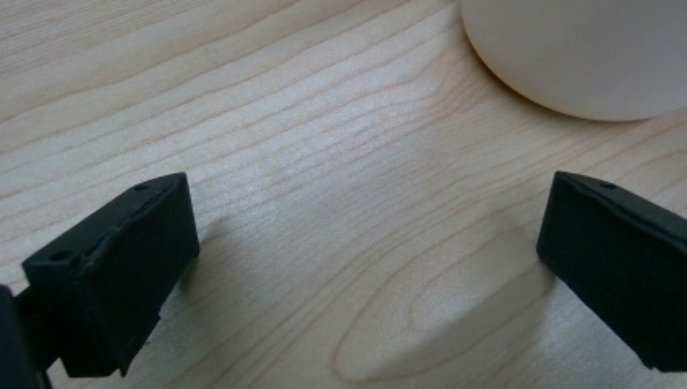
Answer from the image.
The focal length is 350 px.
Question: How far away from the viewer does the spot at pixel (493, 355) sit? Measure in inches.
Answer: Depth: 3.3 inches.

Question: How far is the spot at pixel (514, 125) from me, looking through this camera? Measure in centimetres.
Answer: 10.9 centimetres.

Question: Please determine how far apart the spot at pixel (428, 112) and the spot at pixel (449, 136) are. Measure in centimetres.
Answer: My estimate is 1.0 centimetres.

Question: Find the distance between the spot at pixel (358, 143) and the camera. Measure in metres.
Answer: Depth: 0.106 metres.

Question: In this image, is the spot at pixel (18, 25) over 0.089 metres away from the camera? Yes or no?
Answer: yes

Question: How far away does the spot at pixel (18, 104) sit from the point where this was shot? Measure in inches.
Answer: About 4.3 inches from the camera.

